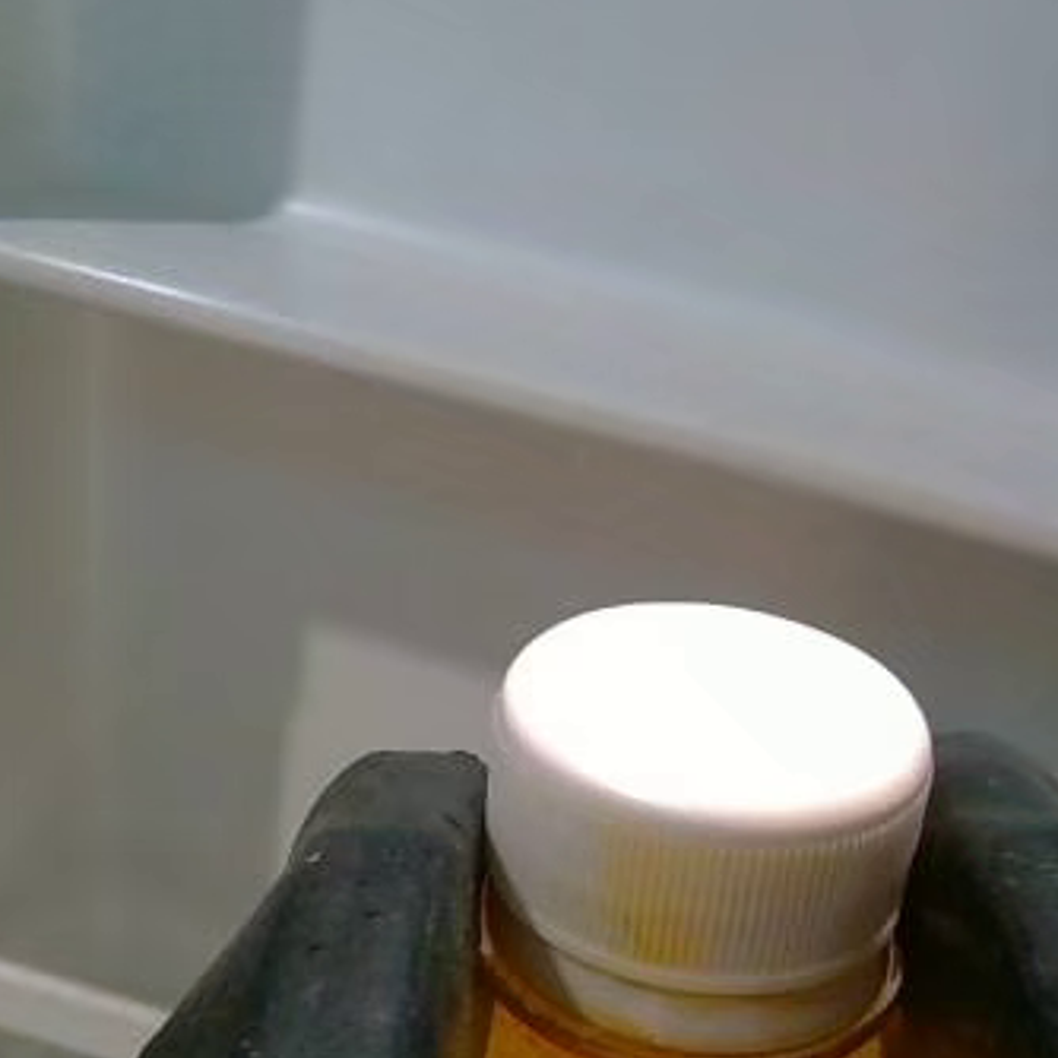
Is the white cap at [714, 771] too wide for a 1 centimeter grip? (yes/no) Answer: Yes
Is it left or right that the white cap at [714, 771] needs to move in order to be horizontally centred in the image? Answer: Left
